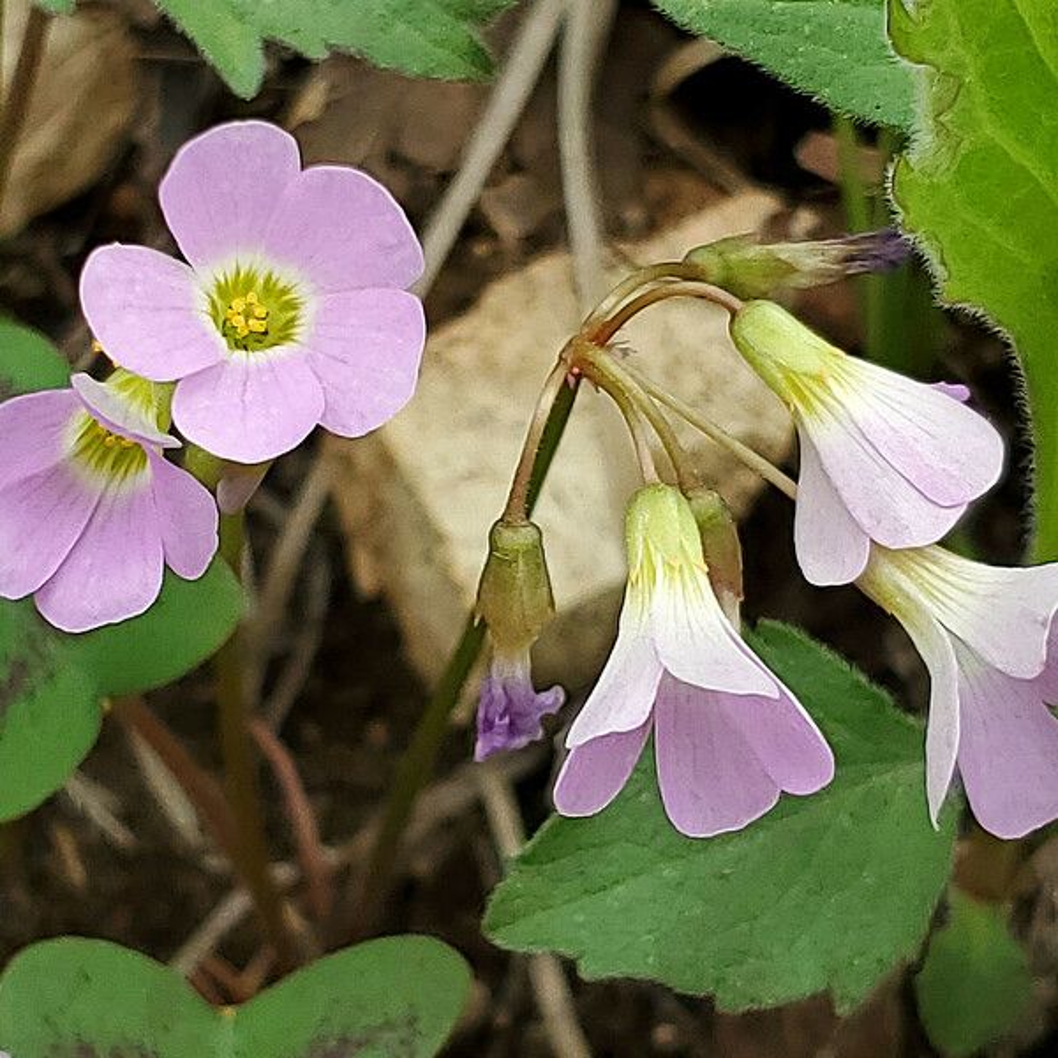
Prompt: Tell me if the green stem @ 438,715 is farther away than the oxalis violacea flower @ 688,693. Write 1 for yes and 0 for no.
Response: 1

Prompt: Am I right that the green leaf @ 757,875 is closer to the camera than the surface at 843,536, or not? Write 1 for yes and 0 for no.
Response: 0

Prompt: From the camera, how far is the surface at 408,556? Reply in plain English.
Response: I'd estimate 8 in.

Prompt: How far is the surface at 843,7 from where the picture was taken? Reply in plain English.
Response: I'd say 6 in.

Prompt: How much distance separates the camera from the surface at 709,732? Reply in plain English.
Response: It's roughly 5 in from the lens.

